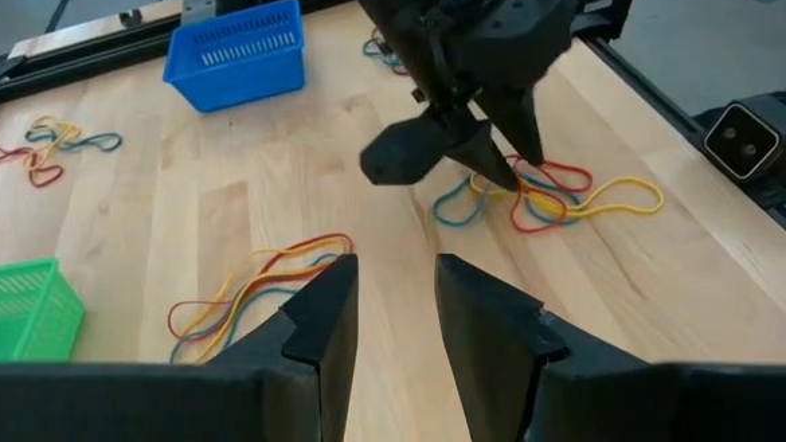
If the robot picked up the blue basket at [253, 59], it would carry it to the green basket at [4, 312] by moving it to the left in the frame.
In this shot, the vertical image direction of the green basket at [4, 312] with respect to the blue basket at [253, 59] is down.
